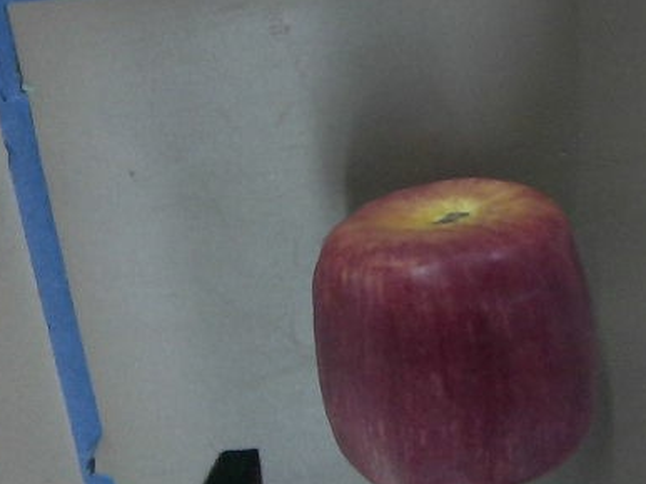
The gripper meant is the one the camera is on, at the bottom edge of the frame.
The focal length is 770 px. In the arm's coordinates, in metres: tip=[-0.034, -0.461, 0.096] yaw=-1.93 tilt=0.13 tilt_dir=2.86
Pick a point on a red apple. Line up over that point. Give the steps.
Red apple: pixel (456, 332)
Going straight down, the gripper lands at: (488, 426)
Gap right in the picture ≈ -0.007 m
Gap up in the picture ≈ 0.021 m
Picture right, in the arm's axes = (cos(yaw), sin(yaw)) = (cos(-1.93), sin(-1.93)) = (-0.352, -0.936)
Picture up, in the arm's axes = (-sin(yaw), cos(yaw)) = (0.936, -0.352)
Move = gap right × picture right + gap up × picture up = -0.007 × (-0.352, -0.936) + 0.021 × (0.936, -0.352) = (0.022, -0.001) m
Target = tip + move = (-0.034, -0.461) + (0.022, -0.001) = (-0.012, -0.462) m
Length of the move = √(0.022² + (-0.001)²) = 0.022 m
Lined up before the move (within 0.02 m)? 0.022 ≥ 0.02, so no
